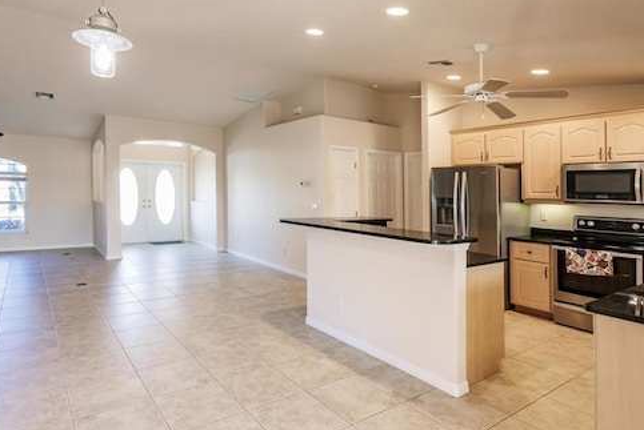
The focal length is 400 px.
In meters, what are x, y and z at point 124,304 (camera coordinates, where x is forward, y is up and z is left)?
(4.76, -1.12, 2.48)

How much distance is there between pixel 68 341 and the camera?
3.53 m

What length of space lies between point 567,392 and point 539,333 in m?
1.27

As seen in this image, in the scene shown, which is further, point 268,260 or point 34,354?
point 268,260

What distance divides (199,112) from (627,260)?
6956 millimetres

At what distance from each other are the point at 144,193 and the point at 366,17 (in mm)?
8589

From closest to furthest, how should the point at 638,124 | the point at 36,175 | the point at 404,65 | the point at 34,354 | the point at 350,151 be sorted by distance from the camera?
the point at 34,354, the point at 638,124, the point at 404,65, the point at 350,151, the point at 36,175

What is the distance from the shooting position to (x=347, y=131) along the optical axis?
6.37 m

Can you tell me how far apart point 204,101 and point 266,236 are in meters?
2.79

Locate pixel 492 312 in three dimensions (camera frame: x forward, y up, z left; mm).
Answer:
(3242, -750, -1301)

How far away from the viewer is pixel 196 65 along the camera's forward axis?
585 cm

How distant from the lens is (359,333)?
3638 millimetres

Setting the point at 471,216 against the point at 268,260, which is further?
the point at 268,260

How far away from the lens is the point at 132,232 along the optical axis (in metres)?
10.2

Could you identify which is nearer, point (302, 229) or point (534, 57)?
point (534, 57)

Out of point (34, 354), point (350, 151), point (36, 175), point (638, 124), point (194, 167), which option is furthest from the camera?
point (194, 167)

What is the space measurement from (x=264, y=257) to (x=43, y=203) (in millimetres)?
5839

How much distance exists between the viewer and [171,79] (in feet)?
20.3

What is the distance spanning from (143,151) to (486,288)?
9389 mm

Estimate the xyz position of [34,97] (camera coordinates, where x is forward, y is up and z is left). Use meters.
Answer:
(6.33, 2.03, 4.99)

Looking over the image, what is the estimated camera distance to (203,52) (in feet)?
17.6

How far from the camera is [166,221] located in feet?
35.1

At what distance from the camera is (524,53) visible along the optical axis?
407cm
